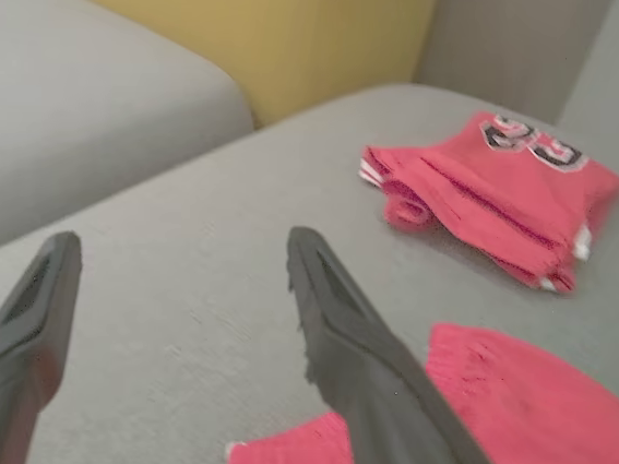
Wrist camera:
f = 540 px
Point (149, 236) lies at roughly 40.1 centimeters from the camera.
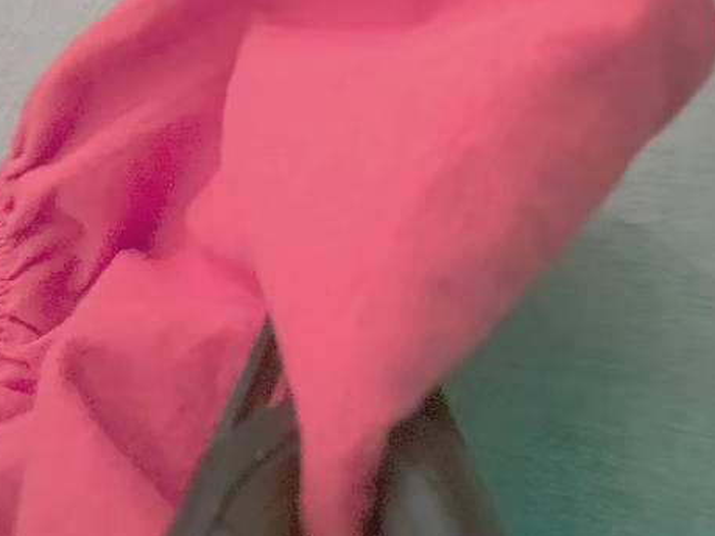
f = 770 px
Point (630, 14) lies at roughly 8.1 centimeters from the camera.
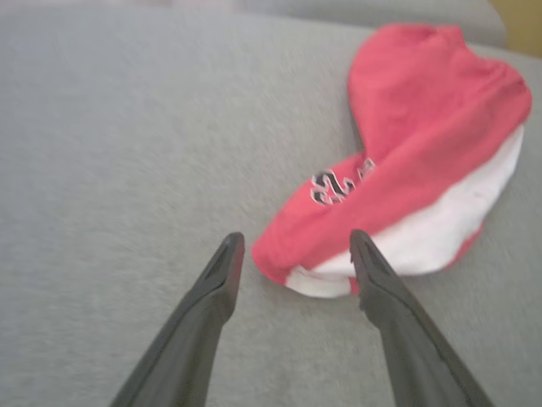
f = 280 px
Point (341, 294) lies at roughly 16.6 centimeters from the camera.
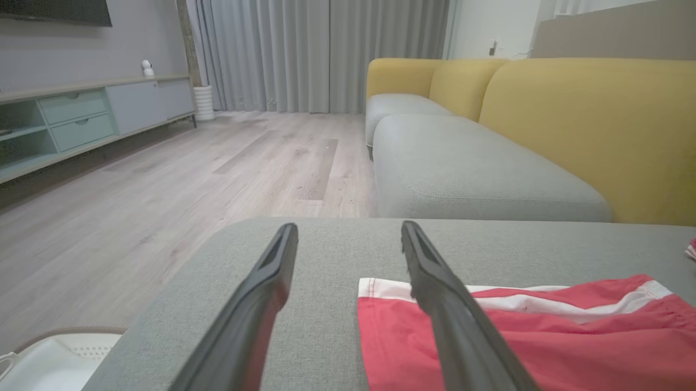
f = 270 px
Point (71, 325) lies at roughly 65.3 centimeters from the camera.
